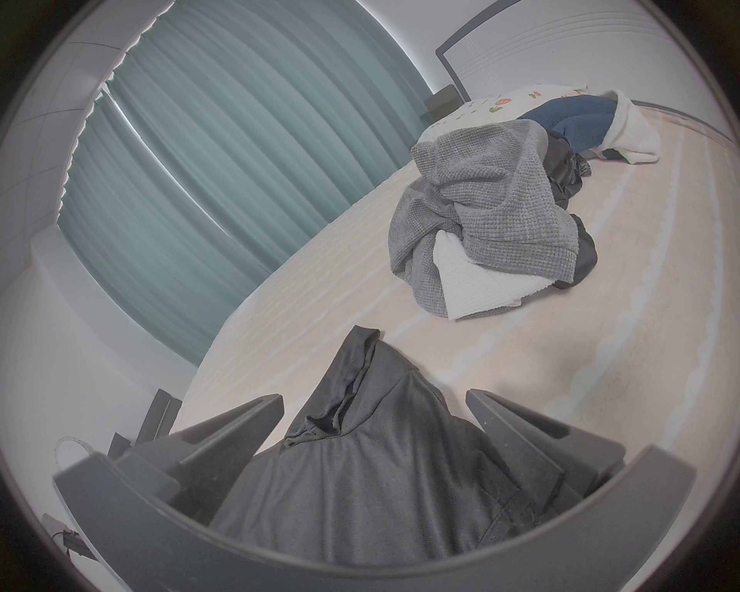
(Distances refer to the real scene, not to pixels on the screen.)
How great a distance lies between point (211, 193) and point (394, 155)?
4.155 ft

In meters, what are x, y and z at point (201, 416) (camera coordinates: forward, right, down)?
(0.421, -0.493, 0.352)

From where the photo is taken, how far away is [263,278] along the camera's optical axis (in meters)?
1.45

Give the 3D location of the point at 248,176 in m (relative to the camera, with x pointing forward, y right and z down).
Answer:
(1.044, -0.777, -0.770)

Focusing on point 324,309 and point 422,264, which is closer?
point 422,264

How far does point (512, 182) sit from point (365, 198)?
877mm

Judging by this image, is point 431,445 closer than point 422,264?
Yes

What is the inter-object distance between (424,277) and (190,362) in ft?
9.16

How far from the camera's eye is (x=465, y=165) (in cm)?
14.9

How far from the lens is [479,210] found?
0.13 metres

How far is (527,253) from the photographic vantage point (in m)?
0.11

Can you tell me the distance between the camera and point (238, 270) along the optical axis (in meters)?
1.37

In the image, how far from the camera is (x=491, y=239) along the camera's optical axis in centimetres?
12.5

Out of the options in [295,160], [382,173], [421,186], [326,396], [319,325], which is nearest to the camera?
[326,396]

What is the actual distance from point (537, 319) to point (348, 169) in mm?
1343

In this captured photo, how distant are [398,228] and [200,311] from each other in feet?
6.60

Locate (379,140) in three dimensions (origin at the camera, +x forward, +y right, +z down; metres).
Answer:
(1.091, 0.067, -1.010)

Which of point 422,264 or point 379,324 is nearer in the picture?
point 422,264

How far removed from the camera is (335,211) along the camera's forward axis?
128.1 cm

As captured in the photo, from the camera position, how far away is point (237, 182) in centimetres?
104.4

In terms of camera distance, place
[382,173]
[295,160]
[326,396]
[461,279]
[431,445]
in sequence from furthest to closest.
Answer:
[382,173] > [295,160] > [326,396] > [461,279] > [431,445]

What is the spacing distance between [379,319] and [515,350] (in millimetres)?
159

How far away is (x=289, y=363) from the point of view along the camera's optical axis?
316 mm
